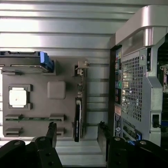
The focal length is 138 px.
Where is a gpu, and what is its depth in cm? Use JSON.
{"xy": [78, 105], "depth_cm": 28.5}
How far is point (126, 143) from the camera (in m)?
0.100
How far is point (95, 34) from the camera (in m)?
0.362
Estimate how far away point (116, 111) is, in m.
0.338
